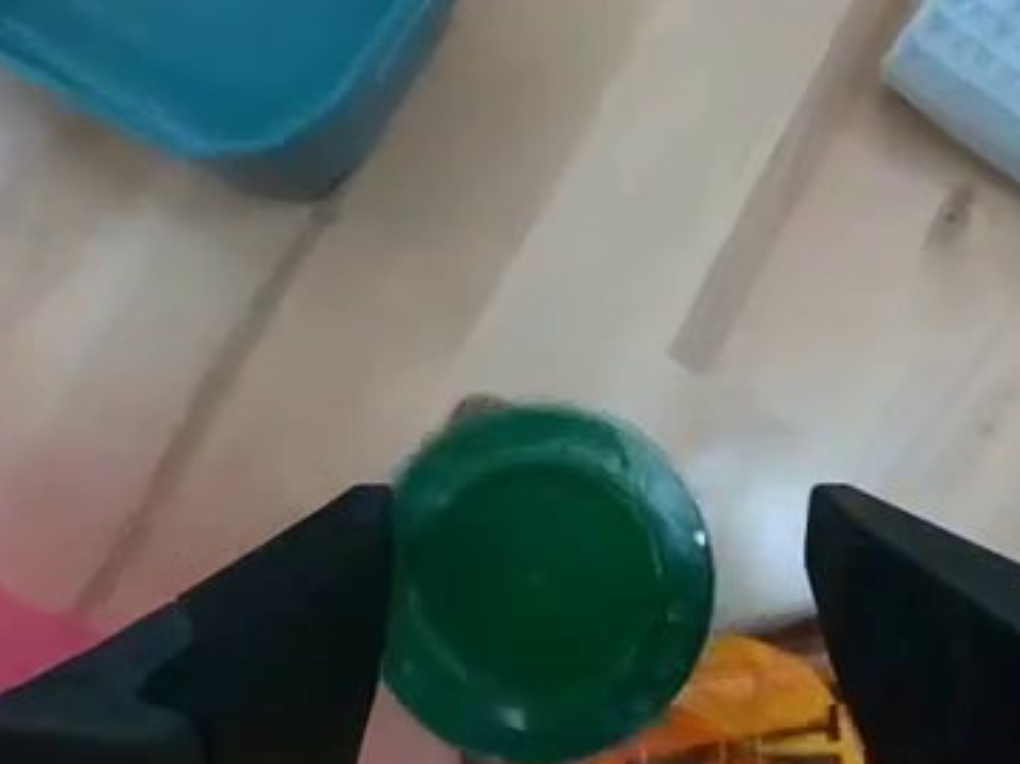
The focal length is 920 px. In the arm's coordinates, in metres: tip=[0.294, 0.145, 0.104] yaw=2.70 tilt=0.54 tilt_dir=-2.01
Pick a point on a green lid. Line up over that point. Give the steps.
Green lid: at (546, 586)
Where the gripper would land: (604, 521)
Gap right in the image ~ -0.007 m
Gap up in the image ~ -0.008 m
Image right, in the arm's axes = (cos(yaw), sin(yaw)) = (cos(2.70), sin(2.70)) = (-0.904, 0.427)
Image up, in the arm's axes = (-sin(yaw), cos(yaw)) = (-0.427, -0.904)
Move = gap right * image right + gap up * image up = -0.007 * (-0.904, 0.427) + (-0.008) * (-0.427, -0.904) = (0.010, 0.004) m
Goal = tip + move = (0.294, 0.145) + (0.010, 0.004) = (0.304, 0.149) m
Distance to move = sqrt(0.010**2 + 0.004**2) = 0.011 m
Lined up to begin with (within 0.02 m)? 0.011 < 0.02, so yes
